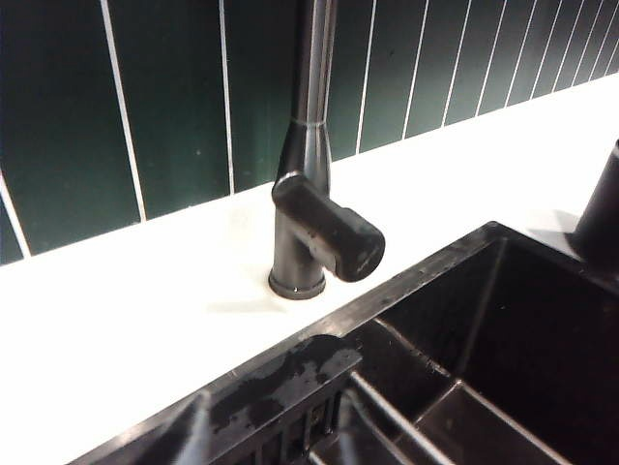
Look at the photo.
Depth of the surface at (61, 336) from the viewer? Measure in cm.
30.9cm.
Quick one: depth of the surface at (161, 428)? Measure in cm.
24.8cm.
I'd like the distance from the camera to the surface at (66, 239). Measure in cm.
29.9cm.
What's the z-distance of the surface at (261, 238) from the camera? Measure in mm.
401mm.
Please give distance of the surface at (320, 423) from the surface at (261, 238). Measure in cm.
16.6cm.
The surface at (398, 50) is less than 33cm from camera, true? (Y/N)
N.
